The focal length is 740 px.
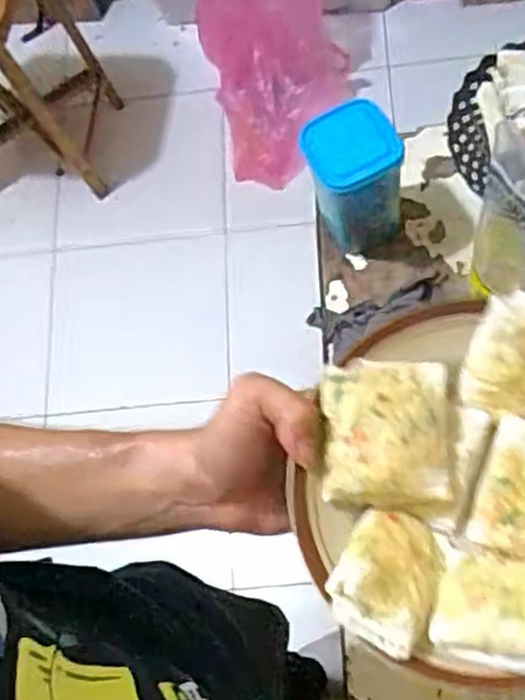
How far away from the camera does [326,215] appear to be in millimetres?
947

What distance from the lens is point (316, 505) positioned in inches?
15.19

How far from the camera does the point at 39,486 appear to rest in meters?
0.427

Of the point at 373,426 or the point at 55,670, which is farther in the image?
the point at 373,426

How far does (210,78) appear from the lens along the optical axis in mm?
1802

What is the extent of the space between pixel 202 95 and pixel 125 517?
1548 millimetres

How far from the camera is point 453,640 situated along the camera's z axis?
0.346 meters

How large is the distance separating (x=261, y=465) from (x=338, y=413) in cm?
5.1

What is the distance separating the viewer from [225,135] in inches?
70.12

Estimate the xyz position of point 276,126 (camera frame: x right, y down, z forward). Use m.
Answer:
(0.042, -0.468, 1.684)

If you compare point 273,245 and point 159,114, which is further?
point 159,114

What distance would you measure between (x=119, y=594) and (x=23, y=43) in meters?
1.845

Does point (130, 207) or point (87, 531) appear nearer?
point (87, 531)

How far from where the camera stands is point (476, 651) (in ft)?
1.132

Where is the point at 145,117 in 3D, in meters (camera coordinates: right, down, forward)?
(-0.256, -0.524, 1.864)

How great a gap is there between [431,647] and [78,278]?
1647 mm

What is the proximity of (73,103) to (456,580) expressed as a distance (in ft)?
5.617

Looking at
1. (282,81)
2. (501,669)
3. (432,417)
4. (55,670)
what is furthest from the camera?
(282,81)

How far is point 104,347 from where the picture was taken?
1995 mm

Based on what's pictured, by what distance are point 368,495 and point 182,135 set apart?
5.152 feet

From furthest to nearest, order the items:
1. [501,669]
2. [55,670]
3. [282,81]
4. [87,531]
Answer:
1. [282,81]
2. [87,531]
3. [501,669]
4. [55,670]

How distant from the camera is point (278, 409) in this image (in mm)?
382

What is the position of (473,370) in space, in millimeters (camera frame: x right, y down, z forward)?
(119, 12, 403)
